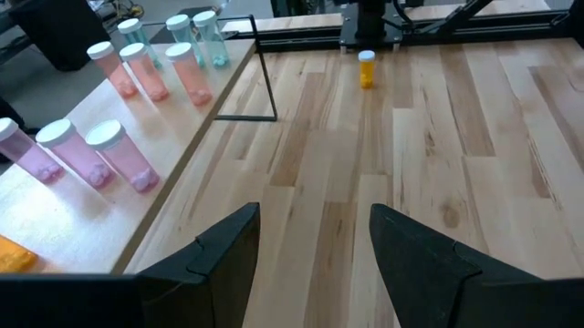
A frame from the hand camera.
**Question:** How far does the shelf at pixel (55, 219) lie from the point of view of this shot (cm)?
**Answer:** 24.1 cm

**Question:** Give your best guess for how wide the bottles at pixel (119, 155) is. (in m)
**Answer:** 0.023 m

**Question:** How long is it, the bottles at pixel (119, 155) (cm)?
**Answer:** 6.3 cm

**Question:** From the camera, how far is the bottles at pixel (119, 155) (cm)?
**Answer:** 21.8 cm

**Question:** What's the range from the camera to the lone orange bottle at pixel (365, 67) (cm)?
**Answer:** 50.7 cm

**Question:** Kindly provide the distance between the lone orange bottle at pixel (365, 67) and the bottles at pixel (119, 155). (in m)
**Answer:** 0.416 m

